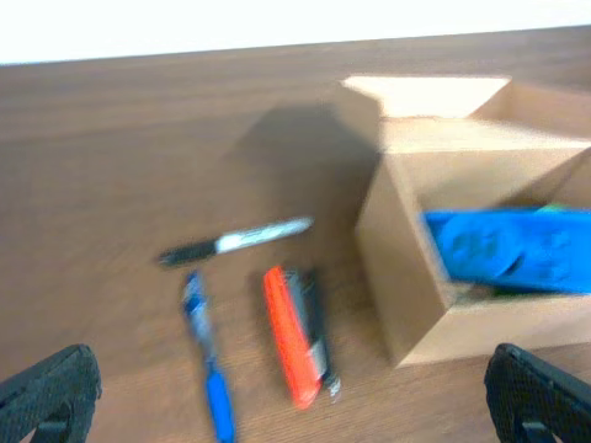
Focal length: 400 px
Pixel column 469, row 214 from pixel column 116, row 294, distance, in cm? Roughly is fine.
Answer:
It comes to 28 centimetres.
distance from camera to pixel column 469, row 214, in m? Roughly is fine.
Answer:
0.30 metres.
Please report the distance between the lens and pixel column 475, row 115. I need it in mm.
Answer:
That's 444 millimetres.
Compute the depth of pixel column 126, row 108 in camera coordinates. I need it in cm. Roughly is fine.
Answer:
Its depth is about 46 centimetres.
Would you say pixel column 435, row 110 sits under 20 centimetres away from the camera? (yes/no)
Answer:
No.
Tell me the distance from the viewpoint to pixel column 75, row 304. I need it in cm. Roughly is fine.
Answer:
Approximately 31 centimetres.
